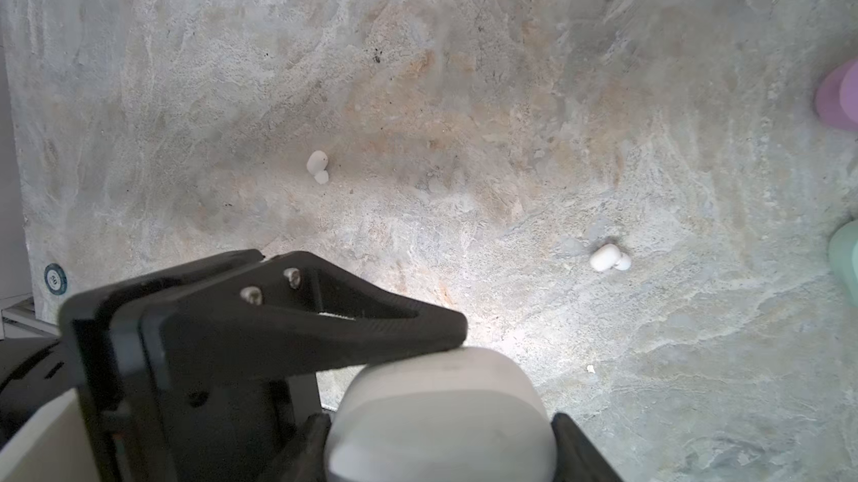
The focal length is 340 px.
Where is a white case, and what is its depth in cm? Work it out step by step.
Location: (438, 384)
Edges: (329, 433), (553, 433)
Size in pixels = 553 - 329 = 224 px
Real size ≈ 5.5 cm
Depth = focal length × real size / size in pixels = 340 × 5.5 / 224 = 8.3 cm
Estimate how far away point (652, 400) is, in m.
0.27
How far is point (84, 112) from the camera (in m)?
0.41
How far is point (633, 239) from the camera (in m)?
0.25
